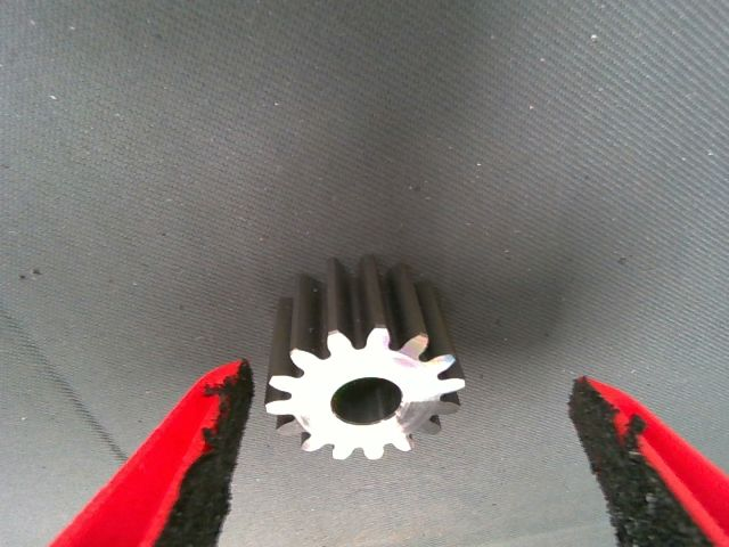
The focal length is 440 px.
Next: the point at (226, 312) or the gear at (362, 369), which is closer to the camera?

The gear at (362, 369) sits closer.

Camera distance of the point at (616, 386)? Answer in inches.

I'd say 5.4 in.

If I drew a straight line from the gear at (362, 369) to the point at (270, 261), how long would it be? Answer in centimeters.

roughly 3.3 cm

